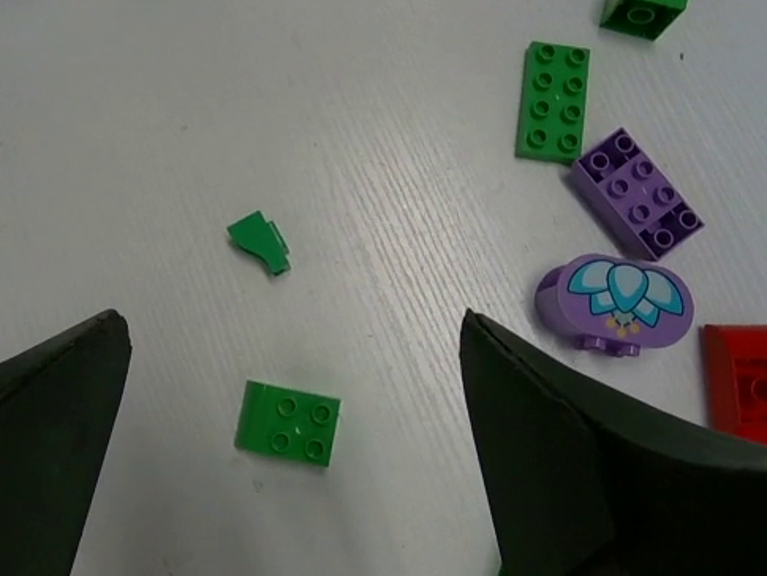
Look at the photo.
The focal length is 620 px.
Looking down the gripper's axis, how far ahead of the tips is the red lego? Don't use digits.

six centimetres

sideways move needed to align with the red lego? Don't use digits.

twenty-one centimetres right

